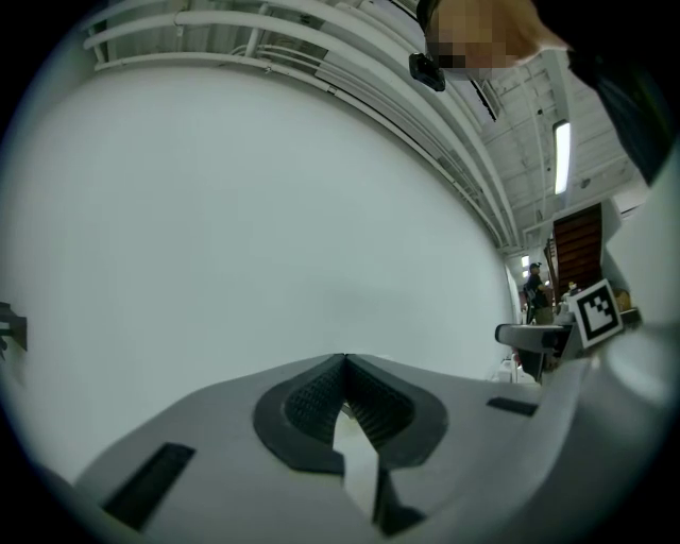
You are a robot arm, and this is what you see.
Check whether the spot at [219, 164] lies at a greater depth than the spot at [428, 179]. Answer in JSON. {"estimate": false}
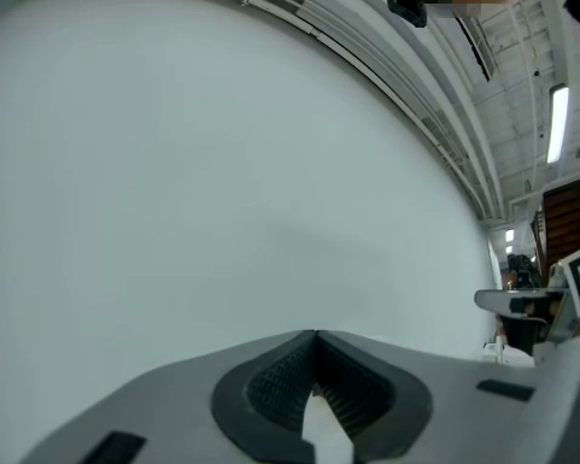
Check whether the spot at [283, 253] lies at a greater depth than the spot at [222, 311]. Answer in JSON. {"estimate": true}
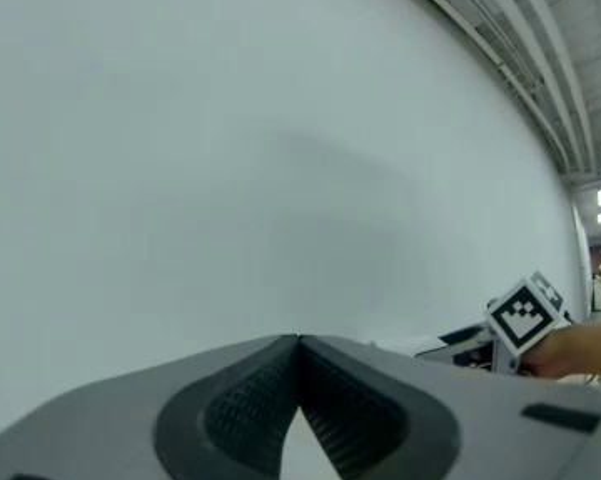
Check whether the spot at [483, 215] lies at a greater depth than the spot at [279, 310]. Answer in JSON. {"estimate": true}
